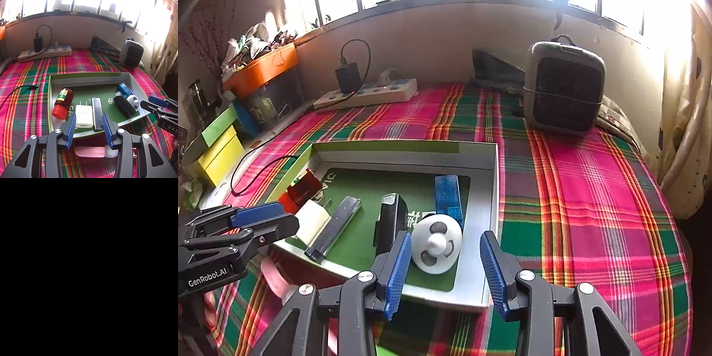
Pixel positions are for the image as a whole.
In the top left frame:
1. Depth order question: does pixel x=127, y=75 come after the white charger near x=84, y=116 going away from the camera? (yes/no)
Yes
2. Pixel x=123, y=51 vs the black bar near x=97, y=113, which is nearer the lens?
The black bar near x=97, y=113, I think.
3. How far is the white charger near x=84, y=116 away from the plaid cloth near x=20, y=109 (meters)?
Approximately 0.149 meters.
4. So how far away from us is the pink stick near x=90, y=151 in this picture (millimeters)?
Somewhere near 101 millimeters.
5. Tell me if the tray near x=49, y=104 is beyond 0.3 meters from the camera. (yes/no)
No
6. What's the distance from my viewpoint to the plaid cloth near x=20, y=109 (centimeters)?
Around 14.2 centimeters.
